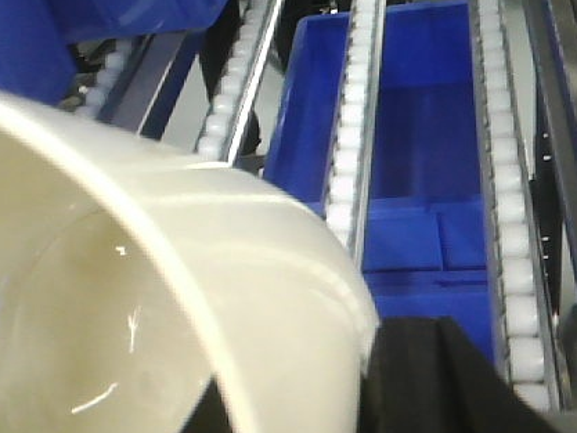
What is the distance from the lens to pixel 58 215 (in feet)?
0.547

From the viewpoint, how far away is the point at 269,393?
0.077 m

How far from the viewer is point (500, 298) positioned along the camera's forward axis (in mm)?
500

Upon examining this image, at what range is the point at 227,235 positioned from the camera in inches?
3.54

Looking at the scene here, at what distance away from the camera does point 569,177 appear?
22.86 inches

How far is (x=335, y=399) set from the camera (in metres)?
0.092

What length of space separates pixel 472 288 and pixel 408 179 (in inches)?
9.48

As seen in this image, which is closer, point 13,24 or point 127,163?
point 127,163

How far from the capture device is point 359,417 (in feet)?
0.374

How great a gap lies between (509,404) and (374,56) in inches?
28.12

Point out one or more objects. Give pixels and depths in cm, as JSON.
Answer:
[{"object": "roller rails", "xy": [356, 80], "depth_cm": 74.4}, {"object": "white bin", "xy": [108, 331], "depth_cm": 17.6}]

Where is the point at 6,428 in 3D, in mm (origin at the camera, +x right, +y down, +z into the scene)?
(-67, 50, 174)

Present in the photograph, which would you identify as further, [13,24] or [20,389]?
[13,24]

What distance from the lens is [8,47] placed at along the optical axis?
2.427 ft

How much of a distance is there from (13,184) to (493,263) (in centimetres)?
43.8

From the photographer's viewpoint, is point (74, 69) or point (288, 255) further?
point (74, 69)

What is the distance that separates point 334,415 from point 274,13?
0.861 meters

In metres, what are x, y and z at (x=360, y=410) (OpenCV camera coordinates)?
(0.012, 0.033, 0.118)
